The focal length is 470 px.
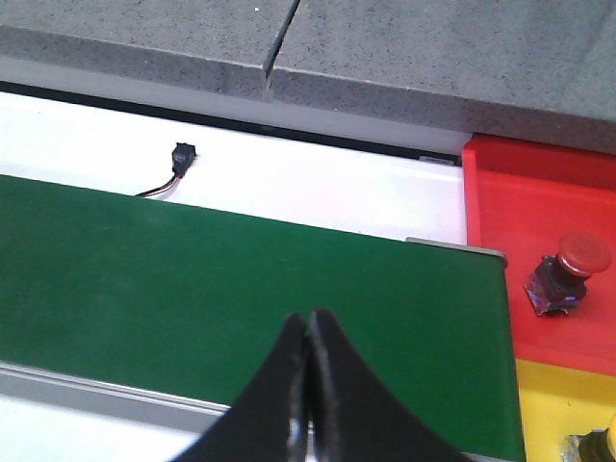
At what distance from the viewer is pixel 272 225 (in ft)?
1.227

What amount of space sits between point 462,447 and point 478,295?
107 mm

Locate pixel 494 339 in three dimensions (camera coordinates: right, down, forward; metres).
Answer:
(0.129, 0.081, 0.325)

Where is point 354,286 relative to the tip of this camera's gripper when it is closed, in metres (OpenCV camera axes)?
(0.033, 0.017, 0.228)

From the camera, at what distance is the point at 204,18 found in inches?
20.58

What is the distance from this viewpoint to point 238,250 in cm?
35.8

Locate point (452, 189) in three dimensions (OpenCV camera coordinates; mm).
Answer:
(158, -33, 509)

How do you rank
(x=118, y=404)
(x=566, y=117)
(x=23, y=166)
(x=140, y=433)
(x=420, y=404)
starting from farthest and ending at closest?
(x=23, y=166), (x=566, y=117), (x=140, y=433), (x=118, y=404), (x=420, y=404)

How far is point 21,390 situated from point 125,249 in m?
0.116

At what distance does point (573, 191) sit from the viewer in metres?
0.514

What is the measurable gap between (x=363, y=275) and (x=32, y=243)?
9.67 inches

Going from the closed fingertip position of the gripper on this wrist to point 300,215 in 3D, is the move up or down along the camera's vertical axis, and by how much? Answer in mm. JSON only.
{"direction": "up", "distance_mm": 37}

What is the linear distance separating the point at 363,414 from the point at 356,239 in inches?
11.88

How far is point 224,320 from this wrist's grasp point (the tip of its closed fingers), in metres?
0.217

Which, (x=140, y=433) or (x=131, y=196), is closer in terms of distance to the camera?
(x=140, y=433)

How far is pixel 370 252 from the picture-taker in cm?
36.4

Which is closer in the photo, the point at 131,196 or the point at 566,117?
the point at 131,196

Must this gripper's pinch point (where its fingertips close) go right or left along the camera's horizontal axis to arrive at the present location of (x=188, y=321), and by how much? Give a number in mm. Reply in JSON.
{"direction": "left", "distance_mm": 82}

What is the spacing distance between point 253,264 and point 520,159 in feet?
1.060

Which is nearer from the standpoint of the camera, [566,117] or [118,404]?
[118,404]

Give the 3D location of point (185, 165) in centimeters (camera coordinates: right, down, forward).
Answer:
(-12.7, -5.8, 50.3)

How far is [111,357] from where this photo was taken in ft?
0.991

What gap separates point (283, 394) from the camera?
77 millimetres

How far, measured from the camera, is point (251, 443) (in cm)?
6.4

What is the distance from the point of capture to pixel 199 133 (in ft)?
1.785

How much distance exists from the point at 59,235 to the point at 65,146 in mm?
199

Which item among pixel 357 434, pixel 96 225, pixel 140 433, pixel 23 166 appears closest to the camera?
pixel 357 434
